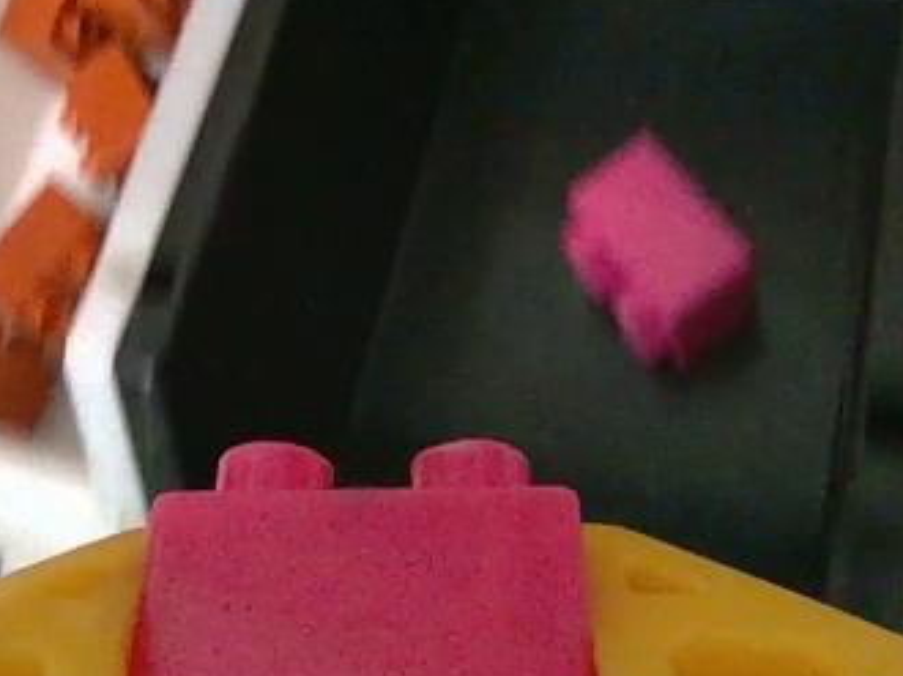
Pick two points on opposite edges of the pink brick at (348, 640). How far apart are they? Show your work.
True size ≈ 3.1 cm
Endpoints: (135, 640), (592, 640)
Size in the image = 592 − 135 = 457 px
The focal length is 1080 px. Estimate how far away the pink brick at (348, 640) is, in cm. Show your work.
Depth = focal length × true size ÷ size in the image = 1080 × 3.1 ÷ 457 = 7.3 cm
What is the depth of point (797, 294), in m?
0.216
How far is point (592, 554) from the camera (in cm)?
8.1
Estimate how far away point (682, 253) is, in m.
0.197
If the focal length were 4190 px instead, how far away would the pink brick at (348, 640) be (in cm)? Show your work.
Depth = focal length × true size ÷ size in the image = 4190 × 3.1 ÷ 457 = 28.4 cm
